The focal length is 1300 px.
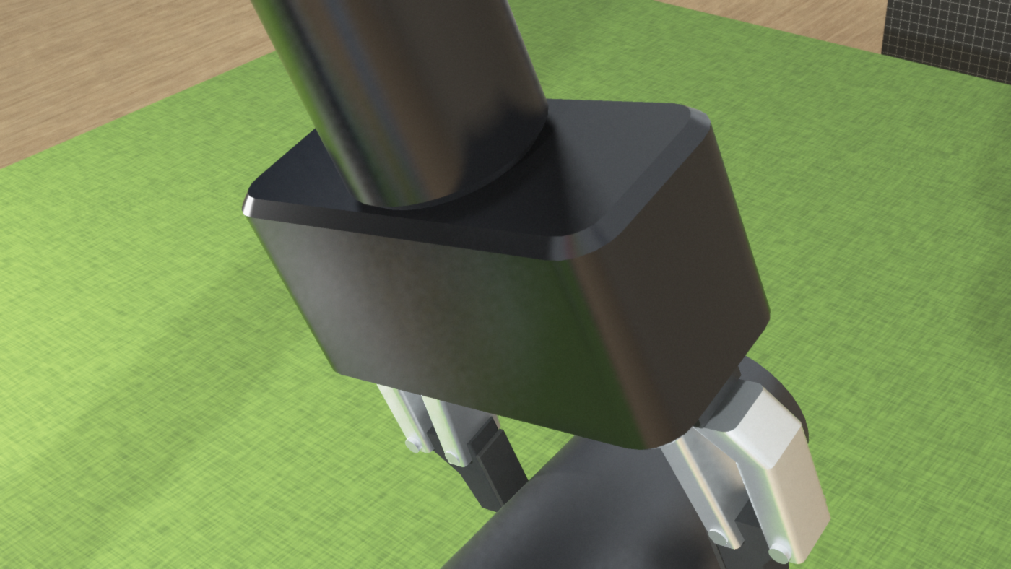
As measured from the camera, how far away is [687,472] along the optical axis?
272mm

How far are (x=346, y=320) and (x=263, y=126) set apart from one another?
111.1 centimetres

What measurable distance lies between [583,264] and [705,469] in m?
0.07

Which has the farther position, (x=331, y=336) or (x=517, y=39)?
(x=331, y=336)

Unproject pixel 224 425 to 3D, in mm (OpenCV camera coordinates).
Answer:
(-204, 102, 940)

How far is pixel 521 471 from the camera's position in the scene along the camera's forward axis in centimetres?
34.6

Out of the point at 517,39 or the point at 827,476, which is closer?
the point at 517,39

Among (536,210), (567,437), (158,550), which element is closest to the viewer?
(536,210)

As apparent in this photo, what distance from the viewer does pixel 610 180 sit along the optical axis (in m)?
0.23

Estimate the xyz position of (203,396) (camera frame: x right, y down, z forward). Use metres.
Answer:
(-0.226, 0.084, 0.970)

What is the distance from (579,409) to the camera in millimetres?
250

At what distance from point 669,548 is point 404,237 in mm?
102

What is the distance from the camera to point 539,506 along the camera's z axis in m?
0.30

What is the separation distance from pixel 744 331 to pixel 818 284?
0.84 metres

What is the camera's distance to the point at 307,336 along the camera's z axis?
3.387 ft

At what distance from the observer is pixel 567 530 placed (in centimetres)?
29.6

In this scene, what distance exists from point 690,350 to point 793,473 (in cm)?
4.0

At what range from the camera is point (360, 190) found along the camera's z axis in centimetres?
25.1

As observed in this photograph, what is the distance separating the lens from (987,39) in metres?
2.09

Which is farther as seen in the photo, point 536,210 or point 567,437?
point 567,437

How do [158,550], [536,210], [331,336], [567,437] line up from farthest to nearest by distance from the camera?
[567,437], [158,550], [331,336], [536,210]

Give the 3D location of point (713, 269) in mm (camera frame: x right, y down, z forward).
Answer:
(39, -3, 246)

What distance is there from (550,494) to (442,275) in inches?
3.19
